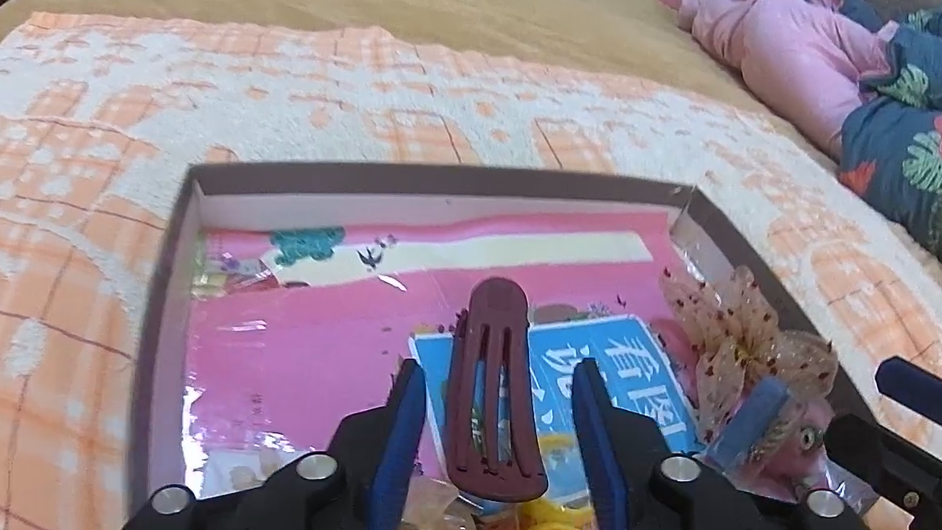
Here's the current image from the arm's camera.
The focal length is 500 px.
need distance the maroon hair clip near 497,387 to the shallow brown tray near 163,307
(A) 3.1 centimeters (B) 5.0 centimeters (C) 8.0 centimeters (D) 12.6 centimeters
(D) 12.6 centimeters
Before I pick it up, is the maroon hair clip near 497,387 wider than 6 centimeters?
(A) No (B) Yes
(A) No
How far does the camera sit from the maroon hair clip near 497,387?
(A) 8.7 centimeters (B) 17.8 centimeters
(B) 17.8 centimeters
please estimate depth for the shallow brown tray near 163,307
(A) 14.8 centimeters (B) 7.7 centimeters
(A) 14.8 centimeters
